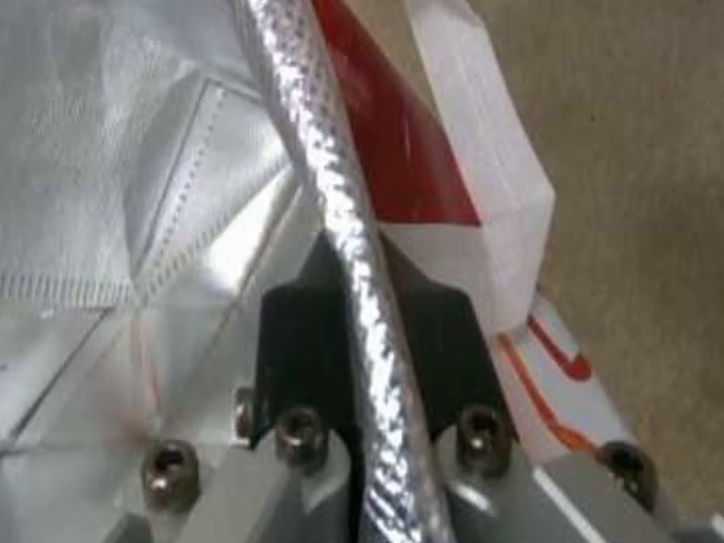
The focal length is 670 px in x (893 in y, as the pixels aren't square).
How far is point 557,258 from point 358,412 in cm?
55.6

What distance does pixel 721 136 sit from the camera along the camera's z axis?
0.655 metres

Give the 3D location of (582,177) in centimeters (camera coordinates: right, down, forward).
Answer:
(21.4, -6.9, 67.6)

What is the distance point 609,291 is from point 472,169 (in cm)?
44.8

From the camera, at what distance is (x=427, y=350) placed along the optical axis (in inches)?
4.37

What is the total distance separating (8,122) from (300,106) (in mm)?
161

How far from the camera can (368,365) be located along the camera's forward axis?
104 mm

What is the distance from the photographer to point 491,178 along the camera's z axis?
0.629 ft

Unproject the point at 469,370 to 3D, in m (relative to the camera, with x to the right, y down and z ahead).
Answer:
(0.017, 0.012, 0.108)

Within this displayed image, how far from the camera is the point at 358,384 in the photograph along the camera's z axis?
0.104 m

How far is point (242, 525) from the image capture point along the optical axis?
7.7 cm

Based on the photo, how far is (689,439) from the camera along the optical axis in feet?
1.690

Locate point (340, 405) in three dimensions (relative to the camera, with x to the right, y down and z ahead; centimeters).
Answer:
(-0.4, 1.5, 10.3)

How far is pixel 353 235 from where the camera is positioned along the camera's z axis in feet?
0.365

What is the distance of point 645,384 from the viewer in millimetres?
545
